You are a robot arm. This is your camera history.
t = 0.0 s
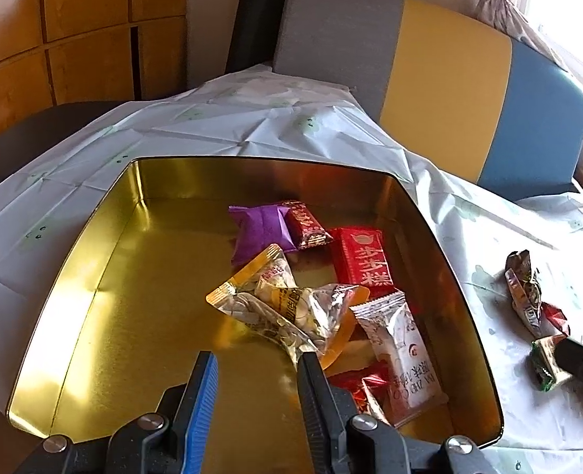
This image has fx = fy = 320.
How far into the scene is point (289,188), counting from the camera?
around 13.3 inches

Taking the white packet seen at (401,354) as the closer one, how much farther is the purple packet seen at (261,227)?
around 3.4 inches

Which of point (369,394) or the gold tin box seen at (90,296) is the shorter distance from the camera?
point (369,394)

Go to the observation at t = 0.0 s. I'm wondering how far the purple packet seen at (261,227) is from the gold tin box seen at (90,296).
around 6.0 inches

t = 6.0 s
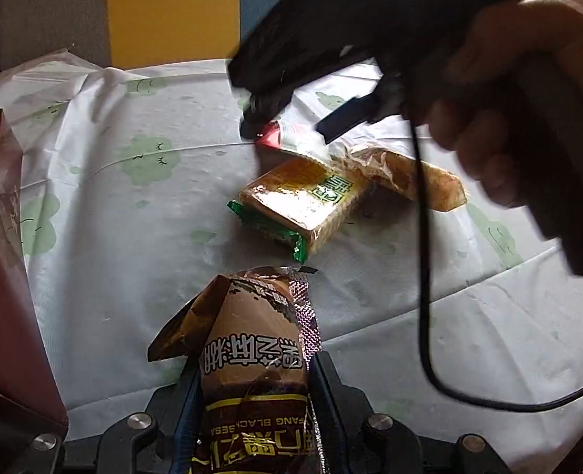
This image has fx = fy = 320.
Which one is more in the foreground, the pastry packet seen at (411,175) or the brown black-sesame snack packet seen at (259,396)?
the brown black-sesame snack packet

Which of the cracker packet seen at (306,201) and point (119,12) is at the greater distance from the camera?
point (119,12)

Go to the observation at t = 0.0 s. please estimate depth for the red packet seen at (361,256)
around 10.4 inches

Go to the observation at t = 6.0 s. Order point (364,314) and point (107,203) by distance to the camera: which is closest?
point (364,314)

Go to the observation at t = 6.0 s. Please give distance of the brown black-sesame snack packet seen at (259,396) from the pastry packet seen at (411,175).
around 6.3 inches

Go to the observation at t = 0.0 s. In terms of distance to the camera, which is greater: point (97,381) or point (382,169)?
point (382,169)

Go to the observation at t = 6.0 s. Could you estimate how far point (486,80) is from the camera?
around 3.5 inches

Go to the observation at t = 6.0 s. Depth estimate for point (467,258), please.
around 7.6 inches

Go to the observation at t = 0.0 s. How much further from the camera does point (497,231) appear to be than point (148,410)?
around 8.9 inches

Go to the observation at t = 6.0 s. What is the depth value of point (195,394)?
around 3.3 inches

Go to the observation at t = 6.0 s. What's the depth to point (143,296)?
around 5.4 inches

